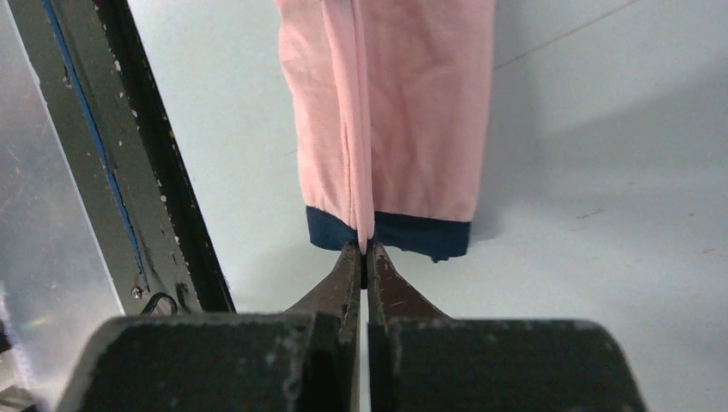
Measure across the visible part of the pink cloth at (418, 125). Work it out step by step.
True size ≈ 8.8 cm
Opposite edges: (296, 125), (486, 125)
Apparent size = 486 - 296 = 190 px
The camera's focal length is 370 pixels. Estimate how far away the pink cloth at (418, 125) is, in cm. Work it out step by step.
Depth = focal length × true size / apparent size = 370 × 8.8 / 190 = 17.1 cm
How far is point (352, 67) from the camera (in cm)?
14.4
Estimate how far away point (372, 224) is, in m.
0.147
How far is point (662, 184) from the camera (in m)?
0.131
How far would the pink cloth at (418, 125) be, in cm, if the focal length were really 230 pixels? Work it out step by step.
Depth = focal length × true size / apparent size = 230 × 8.8 / 190 = 10.7 cm
